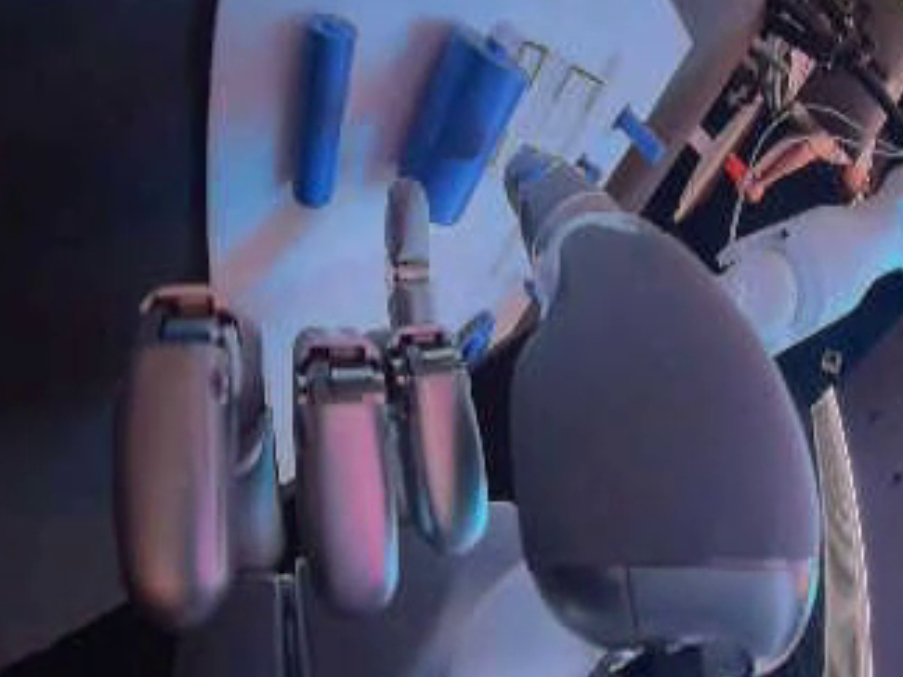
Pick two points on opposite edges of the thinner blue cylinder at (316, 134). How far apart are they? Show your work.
Physical size ≈ 5.1 cm
Endpoints: (306, 207), (333, 16)
Size in pixels = √((333 - 306)² + (207 - 16)²) = 193 px
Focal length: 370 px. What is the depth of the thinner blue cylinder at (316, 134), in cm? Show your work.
Depth = focal length × physical size / size in pixels = 370 × 5.1 / 193 = 9.8 cm
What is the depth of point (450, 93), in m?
0.132
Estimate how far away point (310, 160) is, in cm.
10.8
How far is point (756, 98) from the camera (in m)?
1.231
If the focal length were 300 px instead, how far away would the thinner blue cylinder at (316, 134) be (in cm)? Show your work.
Depth = focal length × physical size / size in pixels = 300 × 5.1 / 193 = 7.9 cm
